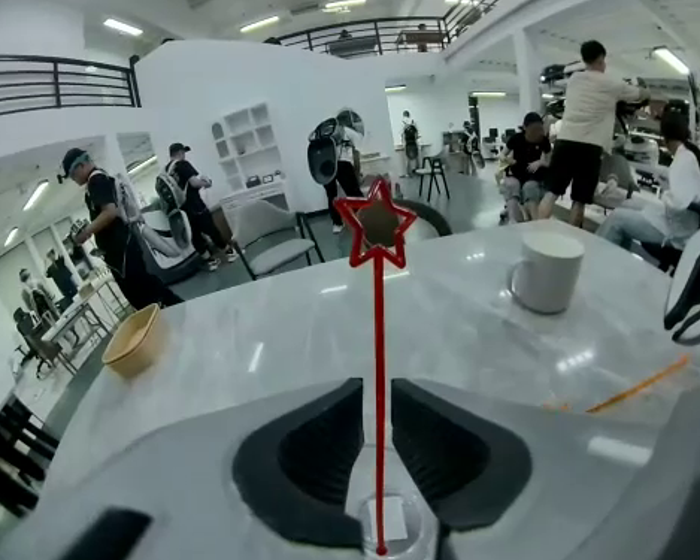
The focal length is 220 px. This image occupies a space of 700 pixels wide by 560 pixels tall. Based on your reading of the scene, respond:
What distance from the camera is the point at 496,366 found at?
0.212 metres

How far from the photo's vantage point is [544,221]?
44.7 cm

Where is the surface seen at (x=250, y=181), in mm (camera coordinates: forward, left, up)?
(3295, 1606, 1532)

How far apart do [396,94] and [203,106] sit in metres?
3.270

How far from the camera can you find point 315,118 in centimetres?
287.9

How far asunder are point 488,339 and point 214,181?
13.640ft

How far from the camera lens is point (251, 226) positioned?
1528 mm

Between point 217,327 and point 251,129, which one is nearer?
point 217,327

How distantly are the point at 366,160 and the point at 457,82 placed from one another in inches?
111.27

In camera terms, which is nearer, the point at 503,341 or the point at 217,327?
the point at 503,341

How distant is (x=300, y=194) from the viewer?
11.243ft

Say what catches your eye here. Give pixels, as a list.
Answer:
- star stick [378,327]
- cup [400,553]

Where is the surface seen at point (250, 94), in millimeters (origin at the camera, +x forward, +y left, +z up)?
(2630, 1541, 2667)

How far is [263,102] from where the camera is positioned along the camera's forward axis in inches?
106.43

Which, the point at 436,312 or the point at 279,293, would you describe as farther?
the point at 279,293

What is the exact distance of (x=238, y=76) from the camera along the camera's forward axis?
2.474 metres

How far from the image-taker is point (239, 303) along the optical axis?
1.505 feet

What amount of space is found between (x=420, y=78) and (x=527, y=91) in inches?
84.55
